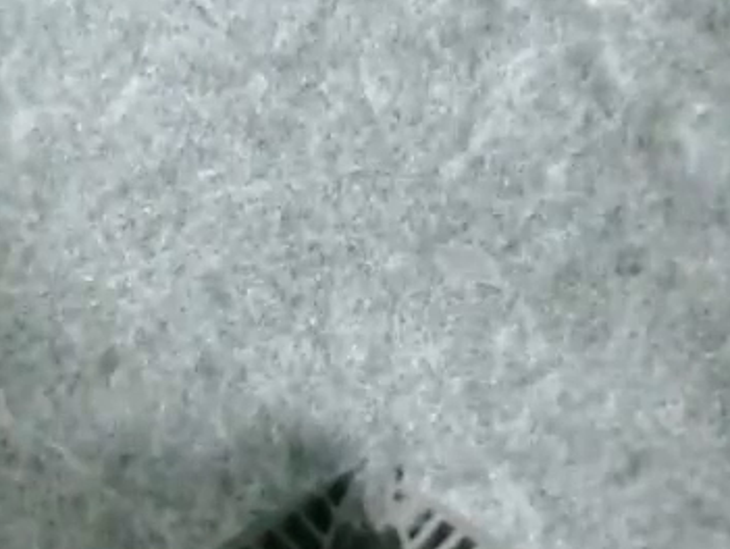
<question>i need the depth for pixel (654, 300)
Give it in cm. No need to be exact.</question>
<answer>13 cm</answer>
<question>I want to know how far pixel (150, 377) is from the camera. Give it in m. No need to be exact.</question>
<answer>0.14 m</answer>
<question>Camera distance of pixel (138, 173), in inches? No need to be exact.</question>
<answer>6 in</answer>
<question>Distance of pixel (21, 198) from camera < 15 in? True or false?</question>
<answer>true</answer>
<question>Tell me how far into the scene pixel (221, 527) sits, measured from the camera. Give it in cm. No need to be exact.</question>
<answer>14 cm</answer>
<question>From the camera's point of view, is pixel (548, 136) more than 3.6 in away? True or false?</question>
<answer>true</answer>
